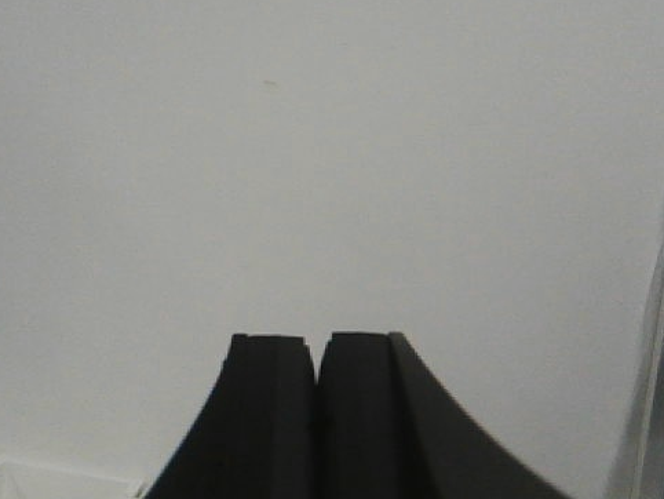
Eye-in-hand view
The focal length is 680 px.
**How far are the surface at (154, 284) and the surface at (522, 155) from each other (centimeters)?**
38.8

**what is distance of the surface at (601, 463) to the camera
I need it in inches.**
27.1

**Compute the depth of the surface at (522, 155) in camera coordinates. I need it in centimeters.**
66.5

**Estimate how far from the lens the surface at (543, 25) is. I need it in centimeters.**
65.1

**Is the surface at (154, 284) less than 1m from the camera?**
Yes.

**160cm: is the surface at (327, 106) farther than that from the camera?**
No.

